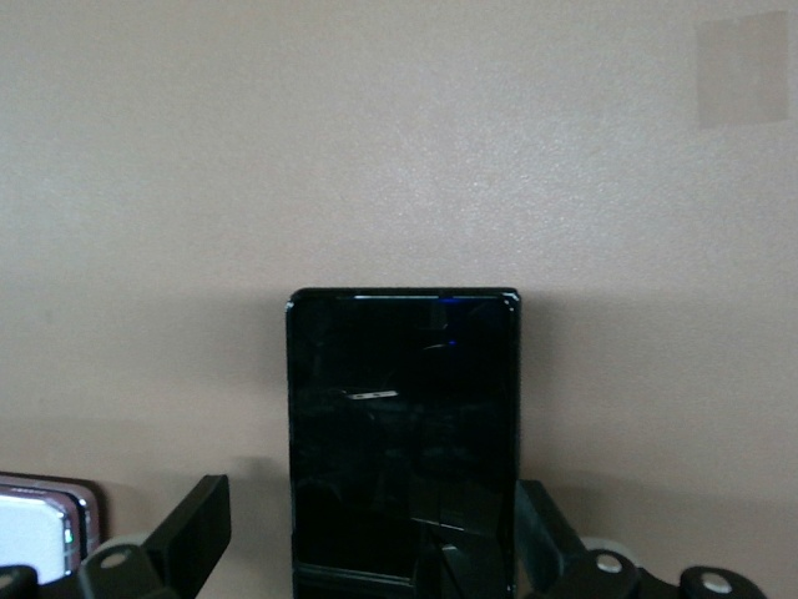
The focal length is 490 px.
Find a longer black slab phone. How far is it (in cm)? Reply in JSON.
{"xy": [403, 437], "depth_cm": 13.8}
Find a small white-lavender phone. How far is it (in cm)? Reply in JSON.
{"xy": [44, 528], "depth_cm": 16.2}
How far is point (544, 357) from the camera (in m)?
0.145
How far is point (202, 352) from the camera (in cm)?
16.0
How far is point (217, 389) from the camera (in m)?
0.161
